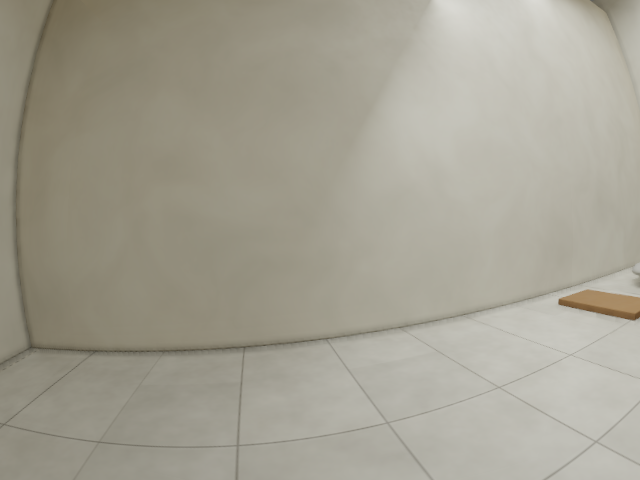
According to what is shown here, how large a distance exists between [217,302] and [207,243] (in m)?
0.207

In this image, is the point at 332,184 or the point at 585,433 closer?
the point at 585,433

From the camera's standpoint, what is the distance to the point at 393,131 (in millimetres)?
1185

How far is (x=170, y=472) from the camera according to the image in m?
0.413

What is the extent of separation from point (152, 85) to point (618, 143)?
2878 mm

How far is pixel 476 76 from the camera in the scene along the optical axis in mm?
1272

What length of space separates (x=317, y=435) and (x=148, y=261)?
2.672 ft

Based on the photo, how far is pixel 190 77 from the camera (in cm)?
102.9

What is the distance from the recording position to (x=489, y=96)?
1286 millimetres

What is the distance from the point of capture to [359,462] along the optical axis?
1.498ft

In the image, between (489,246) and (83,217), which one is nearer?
(83,217)

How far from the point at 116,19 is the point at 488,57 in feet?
5.755

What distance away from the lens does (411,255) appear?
120.4 cm

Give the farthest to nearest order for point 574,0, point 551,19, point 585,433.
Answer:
point 574,0 > point 551,19 > point 585,433

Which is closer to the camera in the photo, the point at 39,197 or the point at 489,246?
the point at 39,197

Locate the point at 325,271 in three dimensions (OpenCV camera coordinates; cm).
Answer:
(2.0, 11.2, 113.8)

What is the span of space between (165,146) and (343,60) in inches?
29.82

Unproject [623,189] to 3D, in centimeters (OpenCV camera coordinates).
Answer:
(218.6, -36.4, 156.4)

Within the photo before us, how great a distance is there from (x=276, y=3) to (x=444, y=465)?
156.6 centimetres

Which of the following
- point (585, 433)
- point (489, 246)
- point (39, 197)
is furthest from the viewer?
point (489, 246)

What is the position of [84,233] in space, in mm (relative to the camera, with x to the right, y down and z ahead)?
(-863, -24, 961)

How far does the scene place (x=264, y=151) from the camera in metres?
1.090

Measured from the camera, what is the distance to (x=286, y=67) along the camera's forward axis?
109.9 centimetres
